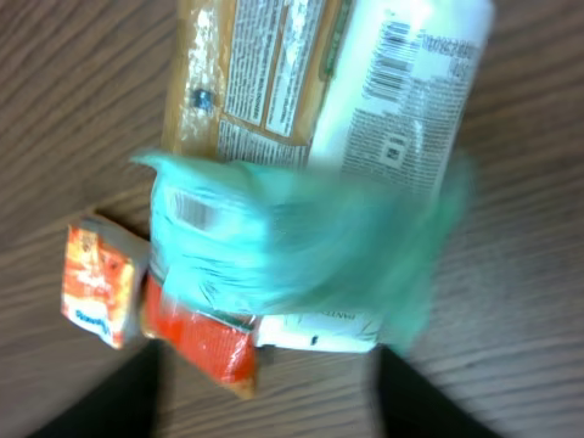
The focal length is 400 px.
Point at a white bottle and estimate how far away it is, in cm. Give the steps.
Pixel: (415, 40)
Edge pixels: (336, 63), (464, 102)
Size in pixels = sqrt((464 - 336)^2 + (102 - 63)^2) = 134 px
Real size: about 4.9 cm
Distance from the camera = focal length * real size / size in pixels = 400 * 4.9 / 134 = 14.6 cm
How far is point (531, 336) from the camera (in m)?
0.208
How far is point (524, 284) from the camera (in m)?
0.199
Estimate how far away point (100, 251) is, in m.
0.230
